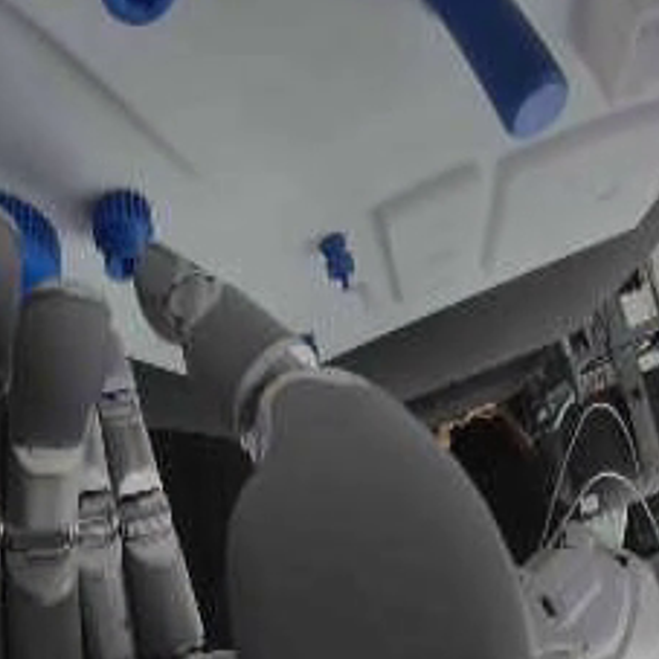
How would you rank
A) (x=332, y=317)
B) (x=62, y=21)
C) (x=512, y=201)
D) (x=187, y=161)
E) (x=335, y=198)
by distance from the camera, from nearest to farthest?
(x=62, y=21) < (x=187, y=161) < (x=335, y=198) < (x=512, y=201) < (x=332, y=317)

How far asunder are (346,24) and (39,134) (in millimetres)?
86

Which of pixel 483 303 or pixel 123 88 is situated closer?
pixel 123 88

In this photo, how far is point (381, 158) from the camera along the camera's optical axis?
15.4 centimetres

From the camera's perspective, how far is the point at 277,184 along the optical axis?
0.485ft

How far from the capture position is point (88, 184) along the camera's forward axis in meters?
0.11

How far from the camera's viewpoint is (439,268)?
252 mm

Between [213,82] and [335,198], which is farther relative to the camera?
[335,198]

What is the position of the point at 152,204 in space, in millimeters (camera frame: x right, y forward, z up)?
(-61, 130, 38)

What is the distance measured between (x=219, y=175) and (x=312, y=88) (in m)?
0.04

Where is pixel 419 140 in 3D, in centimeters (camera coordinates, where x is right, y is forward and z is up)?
(3.6, 15.0, 5.8)

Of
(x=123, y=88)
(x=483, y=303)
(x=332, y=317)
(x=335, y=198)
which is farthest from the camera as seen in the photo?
(x=483, y=303)

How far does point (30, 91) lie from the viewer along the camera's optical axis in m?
0.08

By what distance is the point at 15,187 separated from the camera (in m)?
0.09

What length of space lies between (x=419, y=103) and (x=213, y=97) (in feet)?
0.23

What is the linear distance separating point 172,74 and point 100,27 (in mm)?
22

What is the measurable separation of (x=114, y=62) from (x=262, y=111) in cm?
4.5

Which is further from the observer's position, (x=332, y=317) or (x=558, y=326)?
(x=558, y=326)

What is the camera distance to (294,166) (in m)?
0.14

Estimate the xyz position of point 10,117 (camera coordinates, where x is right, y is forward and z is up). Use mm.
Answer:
(-79, 77, 51)

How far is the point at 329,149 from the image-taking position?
0.462 feet

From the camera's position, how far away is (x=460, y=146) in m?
0.16

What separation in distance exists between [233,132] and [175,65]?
29 mm
